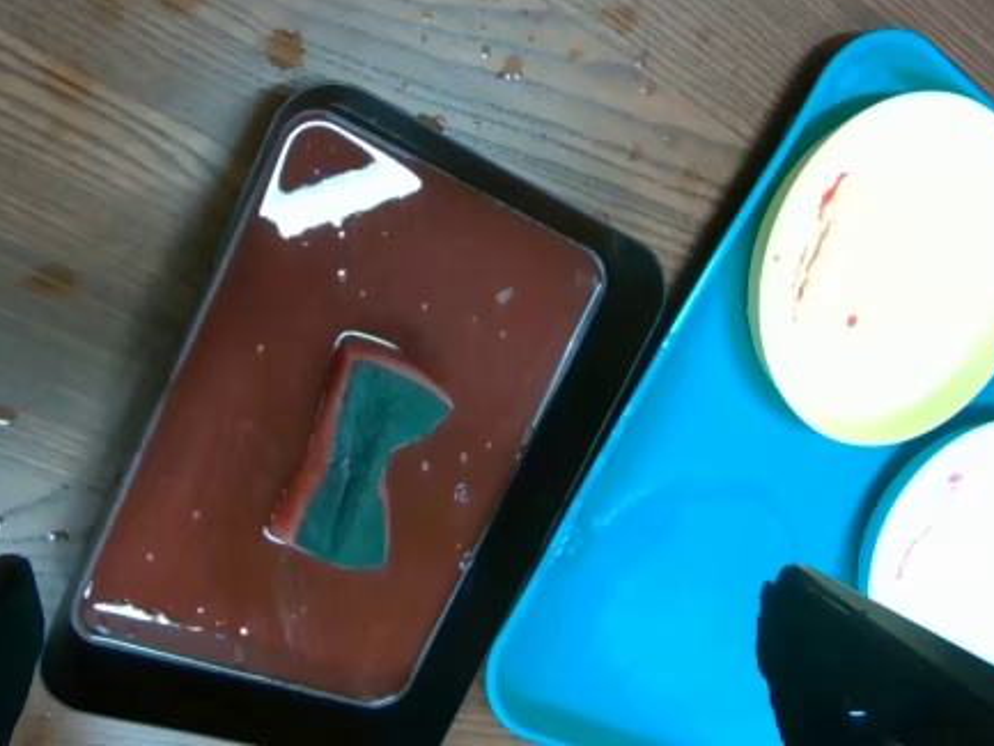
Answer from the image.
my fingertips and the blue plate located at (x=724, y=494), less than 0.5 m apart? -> yes
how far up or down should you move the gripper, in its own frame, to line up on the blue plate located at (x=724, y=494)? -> 0.189 m down
